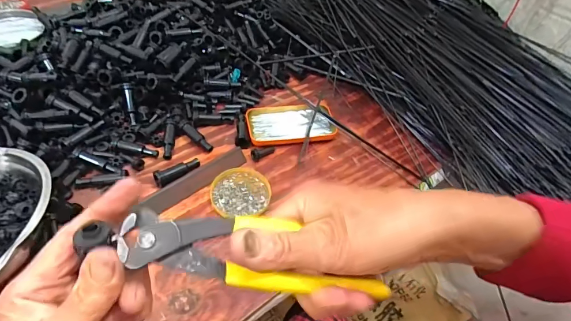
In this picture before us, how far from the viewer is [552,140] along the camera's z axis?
55.1 cm

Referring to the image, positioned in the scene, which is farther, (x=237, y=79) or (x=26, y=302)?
(x=237, y=79)

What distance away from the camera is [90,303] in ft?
0.62

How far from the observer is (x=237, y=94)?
0.65 m

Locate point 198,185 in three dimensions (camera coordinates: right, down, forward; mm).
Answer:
(-125, 36, 518)

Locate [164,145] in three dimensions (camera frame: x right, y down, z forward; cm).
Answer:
(-18.4, -2.3, 55.3)

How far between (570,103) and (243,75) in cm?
53.3

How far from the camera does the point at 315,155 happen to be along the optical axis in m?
0.59

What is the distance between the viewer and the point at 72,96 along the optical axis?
0.54m

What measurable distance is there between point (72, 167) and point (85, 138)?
0.05m

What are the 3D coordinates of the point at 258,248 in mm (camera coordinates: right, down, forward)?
(-15, 48, 199)

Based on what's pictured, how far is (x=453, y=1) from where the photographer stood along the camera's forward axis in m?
0.69

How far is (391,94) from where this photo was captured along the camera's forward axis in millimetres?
632

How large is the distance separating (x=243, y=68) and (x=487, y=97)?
416 millimetres

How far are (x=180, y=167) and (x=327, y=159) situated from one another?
22.8 cm

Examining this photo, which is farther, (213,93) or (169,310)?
(213,93)

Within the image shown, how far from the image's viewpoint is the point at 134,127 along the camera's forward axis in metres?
0.57

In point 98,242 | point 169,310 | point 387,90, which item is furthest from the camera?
point 387,90

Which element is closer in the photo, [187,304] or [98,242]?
[98,242]

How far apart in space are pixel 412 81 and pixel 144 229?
542mm

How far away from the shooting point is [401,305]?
117.4cm

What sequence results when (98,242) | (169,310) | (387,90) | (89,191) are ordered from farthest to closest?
(387,90)
(89,191)
(169,310)
(98,242)

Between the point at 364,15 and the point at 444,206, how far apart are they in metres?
0.58
